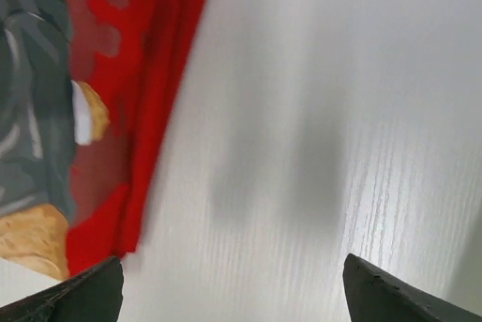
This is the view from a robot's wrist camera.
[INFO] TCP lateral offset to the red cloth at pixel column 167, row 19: 3.7 cm left.
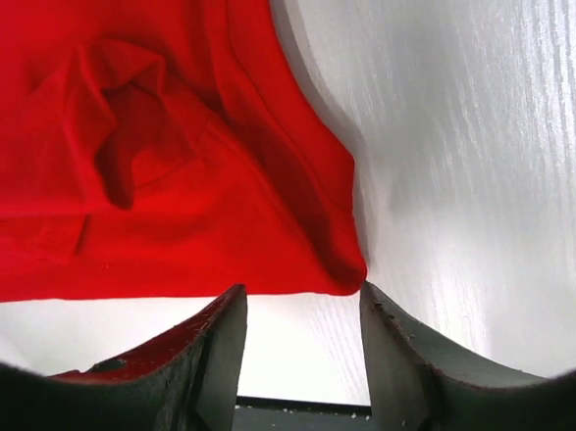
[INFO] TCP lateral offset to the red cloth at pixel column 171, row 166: 6.5 cm left.
